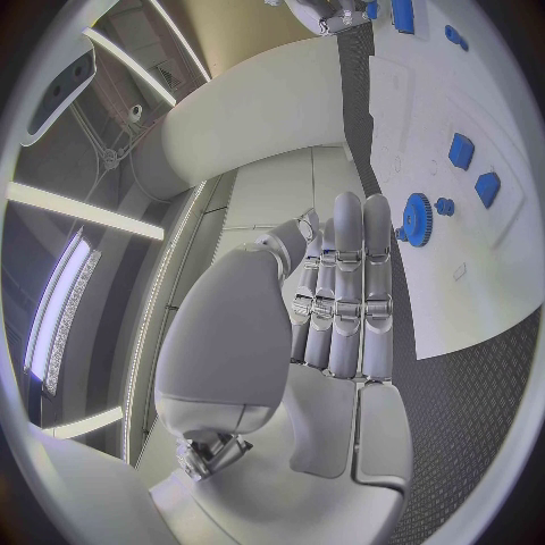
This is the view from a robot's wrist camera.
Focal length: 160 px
Q: depth from camera for the spot at pixel (147, 329)
Round it.
A: 1.3 meters.
Q: Give the 3D distance separating the spot at pixel (156, 167) and the spot at pixel (355, 123). Round it.
A: 1.9 meters.
Q: Compute the depth of the spot at pixel (156, 167) in camera coordinates. Round it.
A: 1.2 meters.
